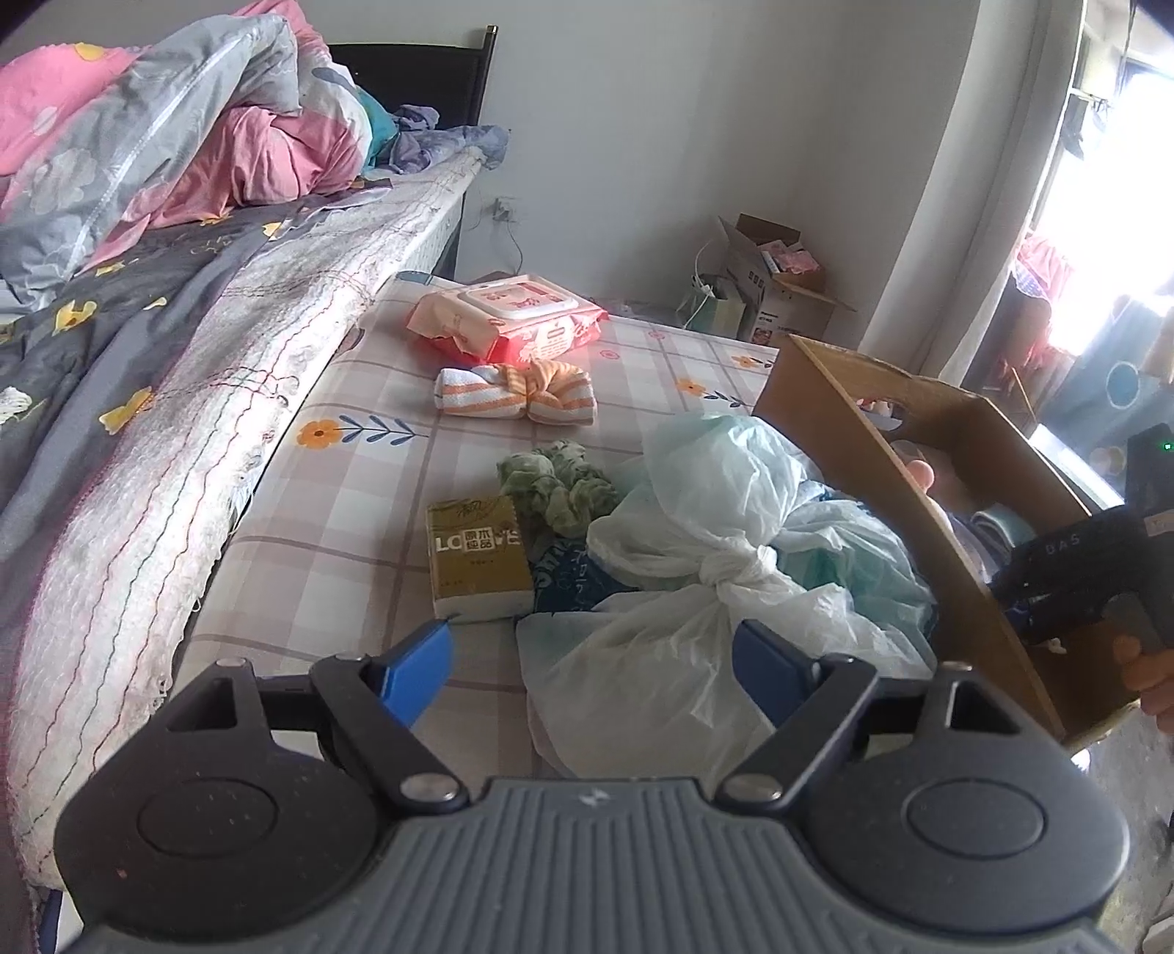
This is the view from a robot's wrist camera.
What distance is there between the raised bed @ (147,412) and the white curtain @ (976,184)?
204.0 centimetres

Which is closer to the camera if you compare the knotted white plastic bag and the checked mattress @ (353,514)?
the knotted white plastic bag

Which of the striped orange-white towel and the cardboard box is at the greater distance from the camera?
the striped orange-white towel

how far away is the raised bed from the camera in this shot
27.4 centimetres

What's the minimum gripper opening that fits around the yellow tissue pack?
5.4 centimetres

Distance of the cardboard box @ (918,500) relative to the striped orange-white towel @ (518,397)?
30.6 centimetres

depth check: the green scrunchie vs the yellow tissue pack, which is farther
the green scrunchie

